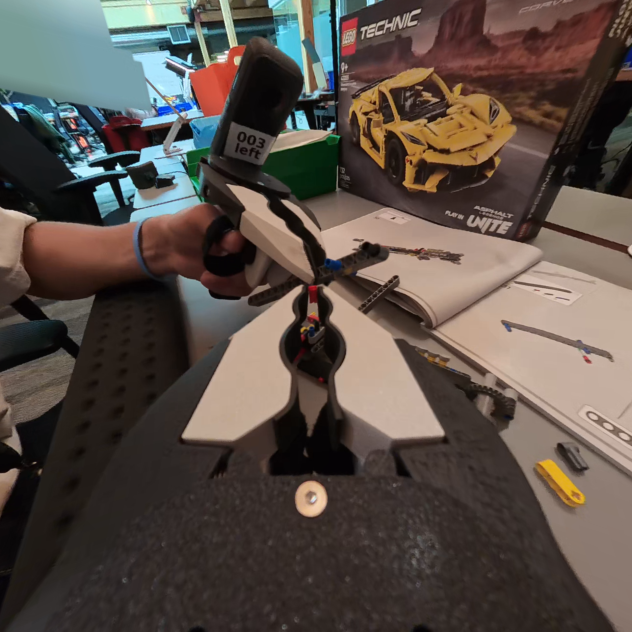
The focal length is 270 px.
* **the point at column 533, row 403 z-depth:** 7.6 inches
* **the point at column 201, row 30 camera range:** 191.1 inches
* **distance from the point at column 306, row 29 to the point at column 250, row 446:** 230.5 inches
